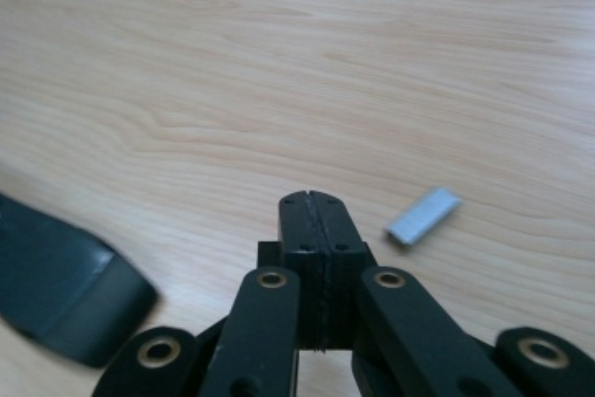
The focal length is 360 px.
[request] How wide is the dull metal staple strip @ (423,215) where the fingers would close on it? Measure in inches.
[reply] I'd estimate 0.5 in.
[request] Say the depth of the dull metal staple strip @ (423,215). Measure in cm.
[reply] It's roughly 16.1 cm from the lens.
